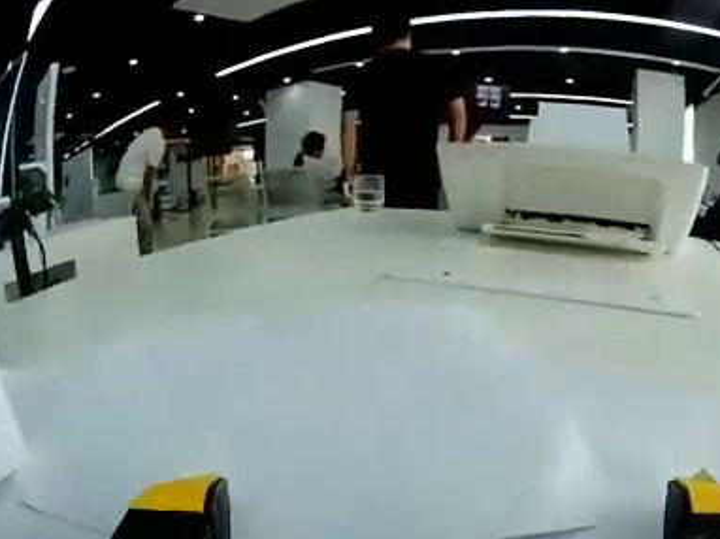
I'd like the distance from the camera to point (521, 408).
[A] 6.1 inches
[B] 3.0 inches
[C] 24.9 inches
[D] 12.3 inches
[A] 6.1 inches
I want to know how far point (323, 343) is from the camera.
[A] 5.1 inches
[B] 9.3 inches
[B] 9.3 inches
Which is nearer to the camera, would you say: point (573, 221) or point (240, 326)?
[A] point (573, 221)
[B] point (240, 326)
[B] point (240, 326)
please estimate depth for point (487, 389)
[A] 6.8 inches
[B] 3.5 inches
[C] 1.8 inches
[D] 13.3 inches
[A] 6.8 inches
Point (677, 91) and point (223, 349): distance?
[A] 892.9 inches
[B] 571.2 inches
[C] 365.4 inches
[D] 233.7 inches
[D] 233.7 inches
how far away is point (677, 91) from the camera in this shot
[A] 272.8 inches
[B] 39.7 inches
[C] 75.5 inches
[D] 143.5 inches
[D] 143.5 inches
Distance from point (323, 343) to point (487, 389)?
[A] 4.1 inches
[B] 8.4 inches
[A] 4.1 inches
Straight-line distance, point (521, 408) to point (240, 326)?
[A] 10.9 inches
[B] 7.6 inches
[B] 7.6 inches
